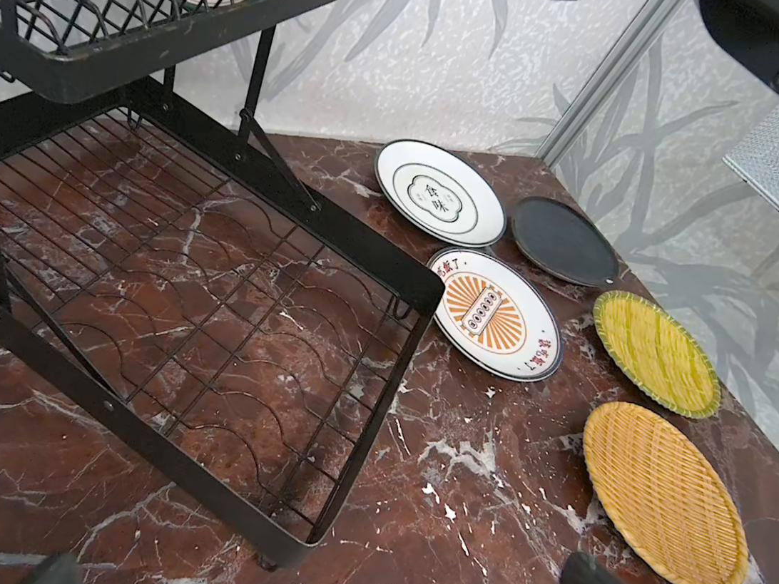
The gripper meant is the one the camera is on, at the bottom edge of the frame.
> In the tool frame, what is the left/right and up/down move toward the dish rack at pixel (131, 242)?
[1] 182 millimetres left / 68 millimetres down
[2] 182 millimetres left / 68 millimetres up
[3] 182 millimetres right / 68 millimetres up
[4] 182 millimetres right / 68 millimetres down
[1] 182 millimetres left / 68 millimetres down
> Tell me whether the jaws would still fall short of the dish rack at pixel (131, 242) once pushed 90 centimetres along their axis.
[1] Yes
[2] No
[2] No
